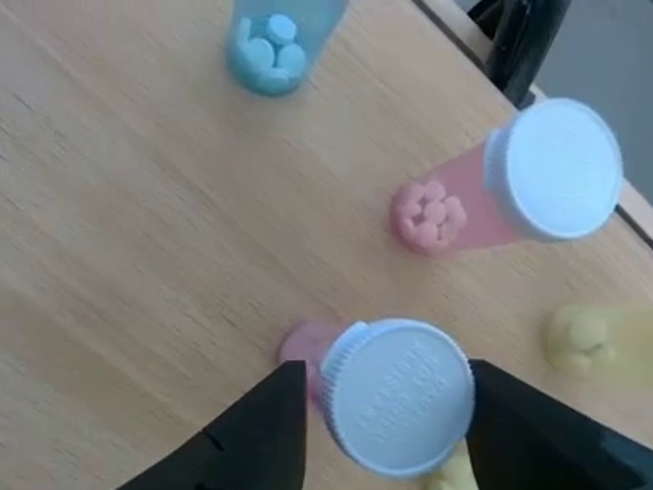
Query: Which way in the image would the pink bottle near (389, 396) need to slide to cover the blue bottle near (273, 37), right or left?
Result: Left
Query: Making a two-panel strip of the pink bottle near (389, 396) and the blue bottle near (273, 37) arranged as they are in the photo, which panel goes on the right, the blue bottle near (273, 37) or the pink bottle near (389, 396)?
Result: The pink bottle
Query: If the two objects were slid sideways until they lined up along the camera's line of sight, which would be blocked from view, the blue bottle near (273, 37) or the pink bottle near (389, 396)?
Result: The blue bottle
